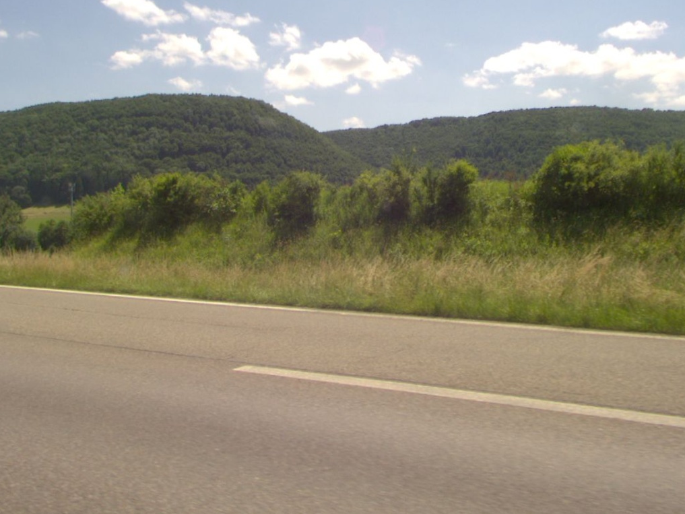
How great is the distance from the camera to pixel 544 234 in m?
26.5

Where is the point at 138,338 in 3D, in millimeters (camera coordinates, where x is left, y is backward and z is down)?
(3022, -9763, 1152)

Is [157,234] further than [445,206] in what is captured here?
Yes

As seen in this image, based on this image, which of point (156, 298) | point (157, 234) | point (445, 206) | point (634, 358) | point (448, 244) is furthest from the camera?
point (157, 234)

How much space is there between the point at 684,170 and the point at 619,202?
2.62 m

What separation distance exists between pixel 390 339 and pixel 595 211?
761 inches

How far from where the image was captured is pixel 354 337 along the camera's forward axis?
10.2 meters

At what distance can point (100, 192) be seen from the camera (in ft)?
147

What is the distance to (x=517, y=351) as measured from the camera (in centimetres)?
892

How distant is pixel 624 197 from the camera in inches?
1068

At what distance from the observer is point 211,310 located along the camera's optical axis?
13.9 meters

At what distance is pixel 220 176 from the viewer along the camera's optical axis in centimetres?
3897

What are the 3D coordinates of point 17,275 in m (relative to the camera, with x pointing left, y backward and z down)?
(11.48, -23.14, 0.62)

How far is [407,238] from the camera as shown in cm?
2945

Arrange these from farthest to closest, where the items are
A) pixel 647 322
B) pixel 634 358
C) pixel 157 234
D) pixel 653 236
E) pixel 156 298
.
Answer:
pixel 157 234 → pixel 653 236 → pixel 156 298 → pixel 647 322 → pixel 634 358

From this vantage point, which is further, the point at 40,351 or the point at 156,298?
the point at 156,298

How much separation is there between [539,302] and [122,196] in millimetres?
32548

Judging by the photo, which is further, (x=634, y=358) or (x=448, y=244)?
(x=448, y=244)

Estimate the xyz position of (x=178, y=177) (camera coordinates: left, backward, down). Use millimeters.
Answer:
(9746, -38920, -4544)

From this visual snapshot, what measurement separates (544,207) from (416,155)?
6.83 m

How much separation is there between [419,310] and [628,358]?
5.33 m

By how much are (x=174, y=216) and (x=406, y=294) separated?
29.0 metres

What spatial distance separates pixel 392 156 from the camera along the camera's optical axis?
105ft
